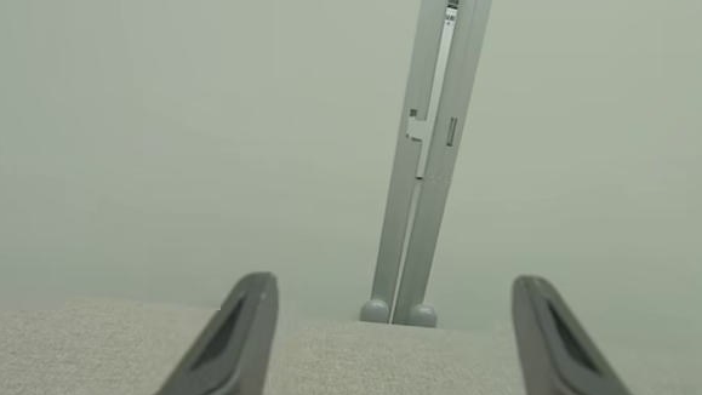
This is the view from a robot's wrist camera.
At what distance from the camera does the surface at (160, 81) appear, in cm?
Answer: 71.9 cm
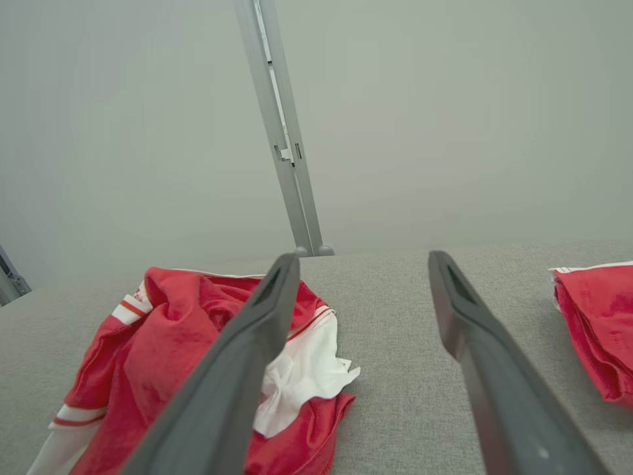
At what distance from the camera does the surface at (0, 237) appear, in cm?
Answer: 111.7 cm
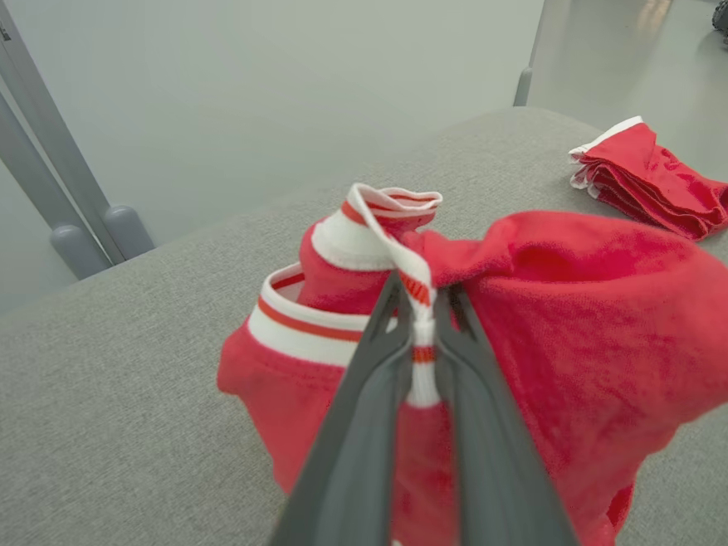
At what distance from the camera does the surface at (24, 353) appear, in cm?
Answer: 29.3 cm
